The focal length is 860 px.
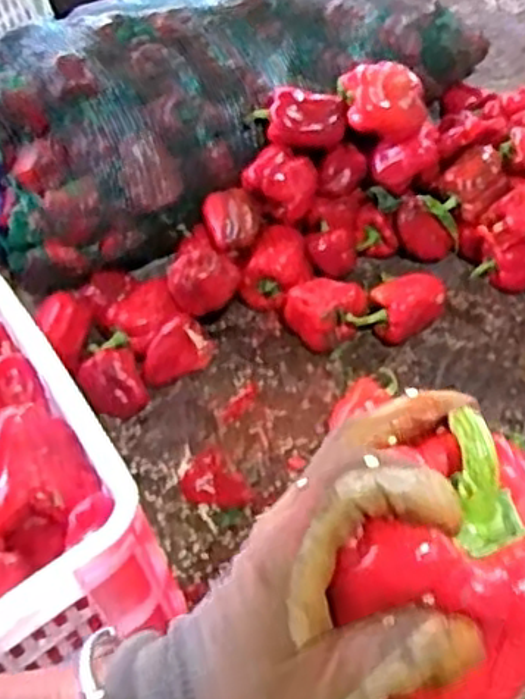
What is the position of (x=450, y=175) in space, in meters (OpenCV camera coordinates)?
(0.238, -0.221, 1.058)

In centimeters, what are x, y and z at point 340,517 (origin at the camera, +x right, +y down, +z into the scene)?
(2.8, 5.7, 31.8)

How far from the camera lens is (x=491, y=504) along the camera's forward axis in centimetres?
33.2

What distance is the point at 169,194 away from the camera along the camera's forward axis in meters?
1.124

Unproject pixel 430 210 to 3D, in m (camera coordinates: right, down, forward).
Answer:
(0.217, -0.180, 1.092)

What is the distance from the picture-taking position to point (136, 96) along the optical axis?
1118 mm

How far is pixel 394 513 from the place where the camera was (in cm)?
31.5

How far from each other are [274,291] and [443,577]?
81.0 centimetres

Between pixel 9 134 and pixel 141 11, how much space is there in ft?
0.811

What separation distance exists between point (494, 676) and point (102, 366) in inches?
31.96

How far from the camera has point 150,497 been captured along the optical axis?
39.49 inches

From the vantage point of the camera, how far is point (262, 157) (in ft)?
3.567

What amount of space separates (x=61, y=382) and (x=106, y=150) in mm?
379

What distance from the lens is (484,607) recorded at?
1.021ft

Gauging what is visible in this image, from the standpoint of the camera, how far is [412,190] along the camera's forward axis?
111.2 centimetres

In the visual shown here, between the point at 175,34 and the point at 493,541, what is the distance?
3.188ft

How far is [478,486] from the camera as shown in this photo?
0.330 metres
